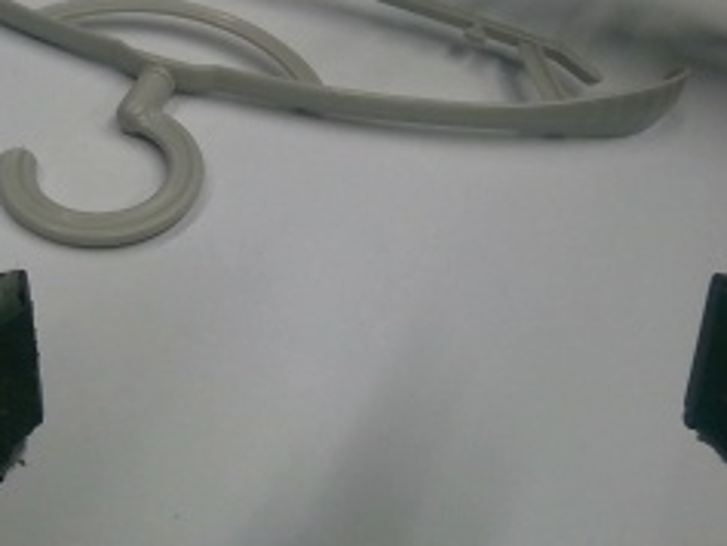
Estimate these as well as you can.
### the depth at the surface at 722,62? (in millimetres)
384 mm.

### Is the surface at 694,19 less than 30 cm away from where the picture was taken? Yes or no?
No.

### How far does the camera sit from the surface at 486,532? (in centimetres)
17.6 cm.

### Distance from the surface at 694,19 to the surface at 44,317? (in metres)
0.406 m.

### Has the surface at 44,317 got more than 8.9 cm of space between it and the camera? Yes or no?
Yes.

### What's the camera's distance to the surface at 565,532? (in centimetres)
18.2 cm.

